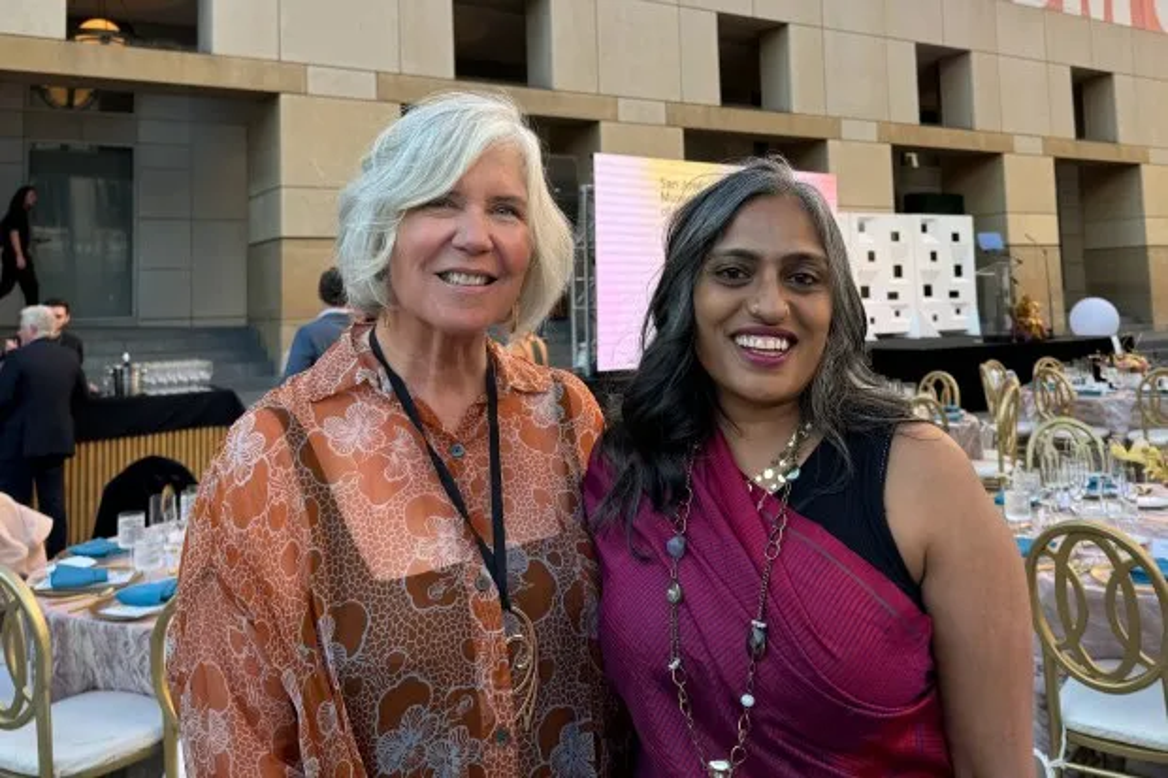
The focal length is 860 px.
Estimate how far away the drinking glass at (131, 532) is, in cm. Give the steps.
Edge pixels: (130, 512), (130, 548)
Real size ≈ 15.9 cm
Apparent size = 548 − 512 = 36 px
Depth = focal length × real size / apparent size = 860 × 15.9 / 36 = 379.8 cm
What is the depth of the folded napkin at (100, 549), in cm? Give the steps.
Edge pixels: (68, 553), (119, 545)
Real size ≈ 22.6 cm
Apparent size = √((119 − 68)² + (553 − 545)²) = 52 px
Depth = focal length × real size / apparent size = 860 × 22.6 / 52 = 373.8 cm
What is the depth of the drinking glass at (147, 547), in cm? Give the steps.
Edge pixels: (152, 526), (149, 575)
Real size ≈ 20.5 cm
Apparent size = √((152 − 149)² + (575 − 526)²) = 49 px
Depth = focal length × real size / apparent size = 860 × 20.5 / 49 = 359.8 cm
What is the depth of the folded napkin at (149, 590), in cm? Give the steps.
Edge pixels: (115, 598), (176, 587)
Real size ≈ 22.2 cm
Apparent size = √((176 − 115)² + (598 − 587)²) = 62 px
Depth = focal length × real size / apparent size = 860 × 22.2 / 62 = 307.9 cm
